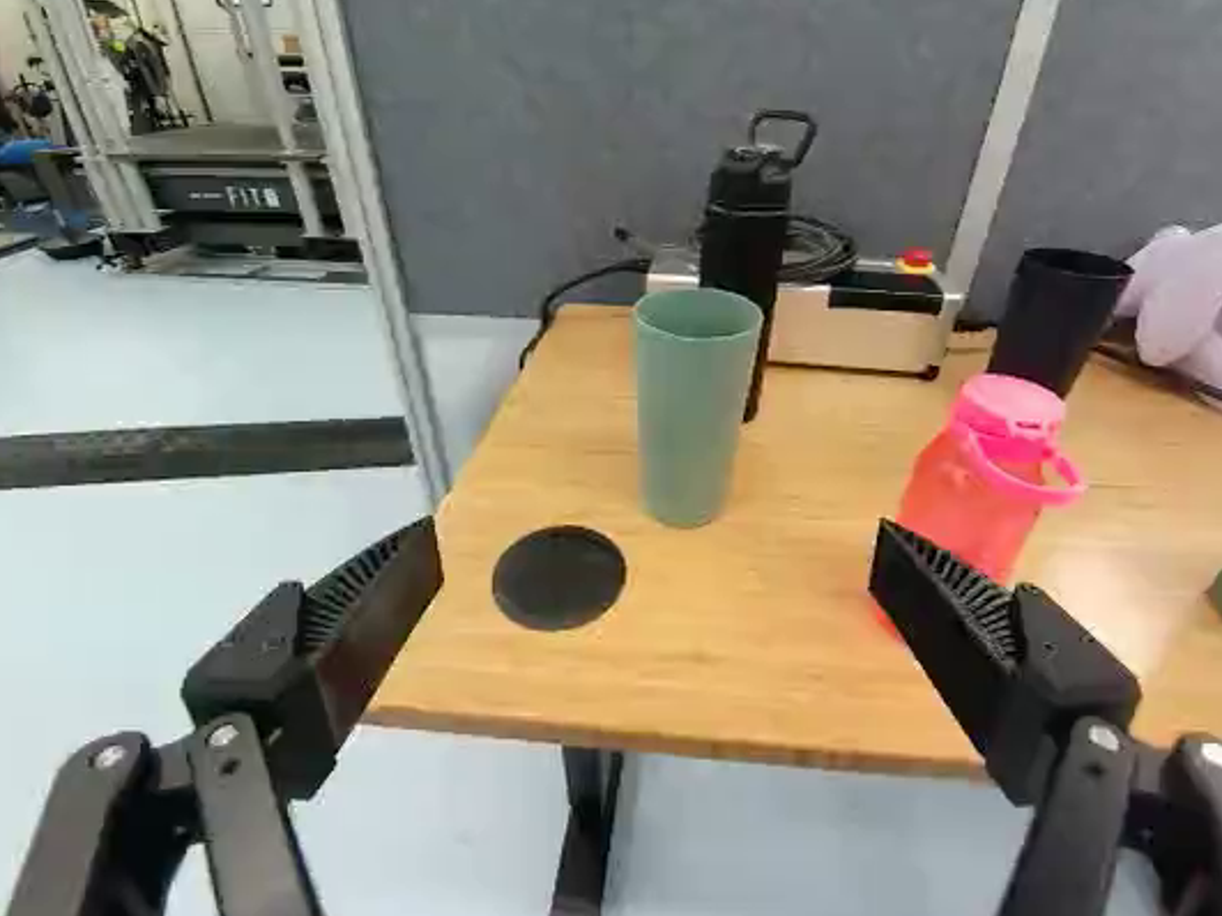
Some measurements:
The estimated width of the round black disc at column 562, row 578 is 3.6 inches.
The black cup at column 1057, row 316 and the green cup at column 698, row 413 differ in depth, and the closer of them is the green cup.
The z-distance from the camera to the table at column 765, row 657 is 13.3 inches.
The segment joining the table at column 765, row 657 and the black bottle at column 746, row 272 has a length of 11.9 inches.
